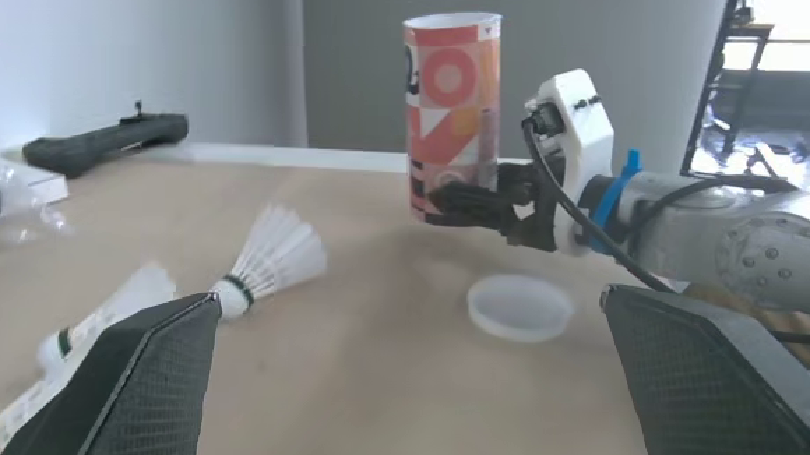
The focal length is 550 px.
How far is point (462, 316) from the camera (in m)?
0.36
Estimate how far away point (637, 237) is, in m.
0.34
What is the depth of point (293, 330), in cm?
35.2
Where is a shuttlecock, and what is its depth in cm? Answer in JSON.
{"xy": [284, 253], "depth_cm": 38.1}
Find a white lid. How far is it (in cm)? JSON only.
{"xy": [523, 309], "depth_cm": 37.0}
